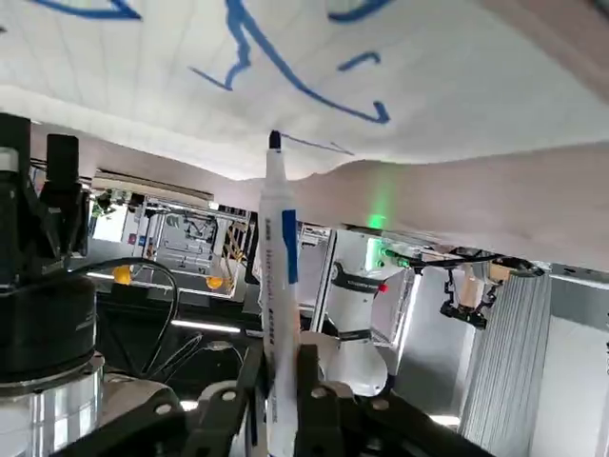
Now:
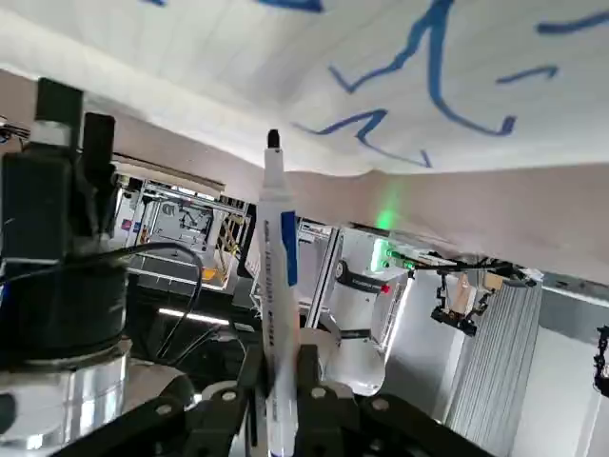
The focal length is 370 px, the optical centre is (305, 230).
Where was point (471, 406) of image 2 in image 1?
[487, 399]
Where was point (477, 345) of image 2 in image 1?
[488, 338]
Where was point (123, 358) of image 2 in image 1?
[94, 375]
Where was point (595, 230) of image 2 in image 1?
[553, 220]
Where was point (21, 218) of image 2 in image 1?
out of view
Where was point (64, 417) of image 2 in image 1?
[34, 437]
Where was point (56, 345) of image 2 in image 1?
[22, 366]
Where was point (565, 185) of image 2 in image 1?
[499, 178]
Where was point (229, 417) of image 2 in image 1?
on the gripper
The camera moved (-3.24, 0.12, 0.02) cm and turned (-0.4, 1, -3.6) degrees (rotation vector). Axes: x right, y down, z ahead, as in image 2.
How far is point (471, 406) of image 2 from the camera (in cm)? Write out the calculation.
In image 1: (487, 399)
Lens distortion: small
Corrected for the turn = (487, 399) rotated by (0.4, -1, 3.6) degrees = (468, 405)
Shift in x = 468 - 471 = -3 px, too small to triangulate
Depth by eye ≈ 296.8 cm
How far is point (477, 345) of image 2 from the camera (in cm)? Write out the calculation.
In image 1: (488, 338)
Lens distortion: small
Corrected for the turn = (488, 338) rotated by (0.4, -1, 3.6) degrees = (473, 345)
Shift in x = 473 - 477 = -4 px, too small to triangulate
Depth by eye ≈ 291.8 cm
